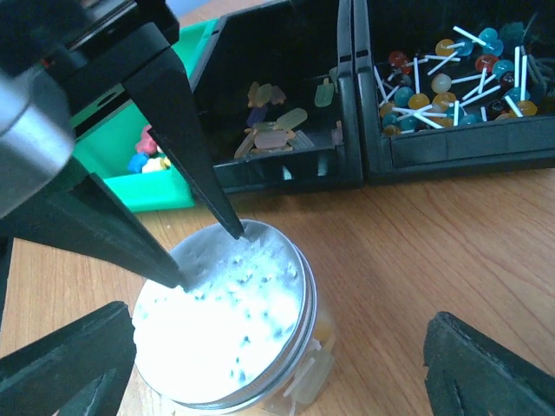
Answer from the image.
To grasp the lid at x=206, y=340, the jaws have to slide left.
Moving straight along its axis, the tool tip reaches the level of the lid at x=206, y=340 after 2.6 centimeters.
